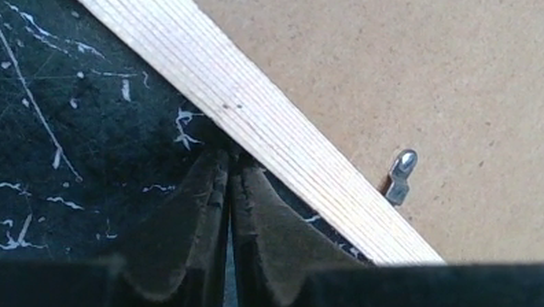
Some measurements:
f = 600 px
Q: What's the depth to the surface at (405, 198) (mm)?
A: about 182 mm
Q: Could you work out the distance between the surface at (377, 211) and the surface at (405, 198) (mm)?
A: about 12 mm
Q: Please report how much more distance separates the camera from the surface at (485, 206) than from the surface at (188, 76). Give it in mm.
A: about 73 mm
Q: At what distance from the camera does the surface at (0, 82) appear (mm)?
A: about 116 mm
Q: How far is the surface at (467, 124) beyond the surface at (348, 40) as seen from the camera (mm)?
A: about 35 mm
